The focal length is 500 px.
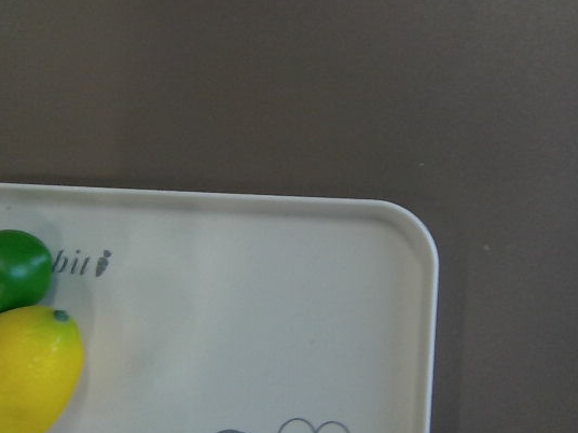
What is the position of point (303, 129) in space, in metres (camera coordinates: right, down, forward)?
(0.008, -0.049, 0.278)

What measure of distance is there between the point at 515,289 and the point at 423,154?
8.3 cm

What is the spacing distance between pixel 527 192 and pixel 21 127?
302 millimetres

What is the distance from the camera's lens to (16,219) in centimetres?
30.7

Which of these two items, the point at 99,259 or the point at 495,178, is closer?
the point at 495,178

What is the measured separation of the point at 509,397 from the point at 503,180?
110 mm

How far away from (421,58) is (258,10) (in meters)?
0.097

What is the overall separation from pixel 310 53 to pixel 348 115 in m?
0.043

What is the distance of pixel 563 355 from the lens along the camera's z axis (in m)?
0.250

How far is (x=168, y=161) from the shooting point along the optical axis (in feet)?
0.959

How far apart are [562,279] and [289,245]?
0.140 meters

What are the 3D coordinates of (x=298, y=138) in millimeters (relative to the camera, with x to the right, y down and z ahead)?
(5, -44, 278)

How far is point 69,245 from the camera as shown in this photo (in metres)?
0.300

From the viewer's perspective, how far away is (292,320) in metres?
0.274

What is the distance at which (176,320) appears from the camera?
28.7 cm

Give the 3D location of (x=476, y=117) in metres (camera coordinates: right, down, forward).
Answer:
(0.098, -0.052, 0.260)

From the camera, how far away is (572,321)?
0.819 feet

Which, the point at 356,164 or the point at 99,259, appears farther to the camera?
the point at 99,259

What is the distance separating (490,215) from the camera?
25.7 centimetres

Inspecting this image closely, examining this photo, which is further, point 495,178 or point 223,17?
point 223,17

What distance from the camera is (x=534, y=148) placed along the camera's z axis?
25.4 cm
